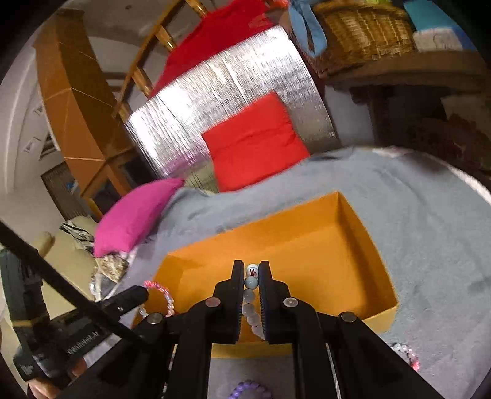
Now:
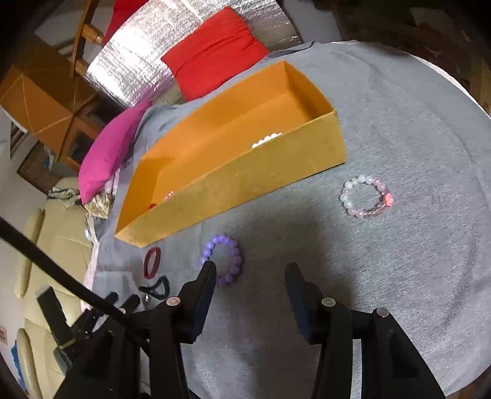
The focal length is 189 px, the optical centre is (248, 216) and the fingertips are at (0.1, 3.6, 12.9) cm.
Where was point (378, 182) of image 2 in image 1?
[410, 351]
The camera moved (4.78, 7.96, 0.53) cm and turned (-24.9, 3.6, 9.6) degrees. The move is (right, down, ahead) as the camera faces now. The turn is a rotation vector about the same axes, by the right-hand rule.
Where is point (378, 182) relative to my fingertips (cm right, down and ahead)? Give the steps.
Match in image 1: (410, 351)
Lens distortion: too large to triangulate
Estimated depth ~ 14.1 cm
Right of the camera ~ 11.8 cm
Down from the camera ~ -3.1 cm
Offset = (right, down, depth) - fingertips = (11.8, -3.1, 14.1) - (0.1, 3.6, 12.9) = (11.7, -6.7, 1.2) cm
Between the fingers? no
